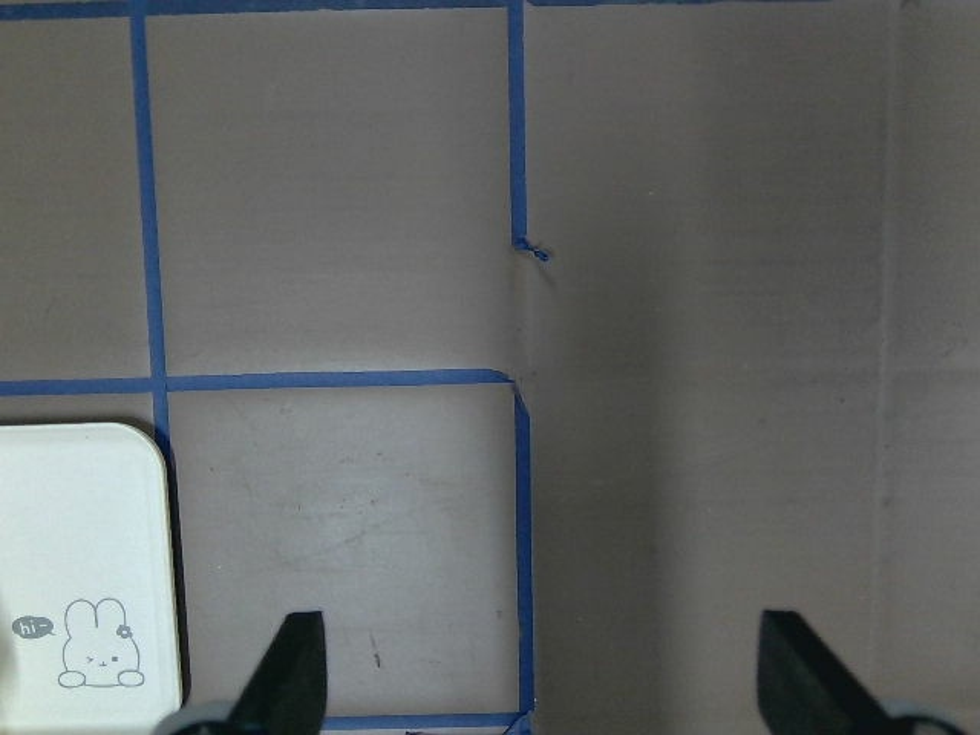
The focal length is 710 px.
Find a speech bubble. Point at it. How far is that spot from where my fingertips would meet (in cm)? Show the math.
Where the fingertips would meet: at (548, 625), depth ≈ 16.0 cm
Speech bubble: at (28, 627), depth ≈ 48.3 cm
Forward = object depth - fingertip depth = 48.3 - 16.0 = 32.3 cm
Right of the fingertips ≈ -33.0 cm
Down from the fingertips ≈ 11.8 cm
Straight-line distance = sqrt(forward^2 + right^2 + down^2) = sqrt(32.3^2 + (-33.0)^2 + 11.8^2) = 47.7 cm
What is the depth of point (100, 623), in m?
0.483
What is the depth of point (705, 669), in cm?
48.9
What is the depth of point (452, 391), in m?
0.472
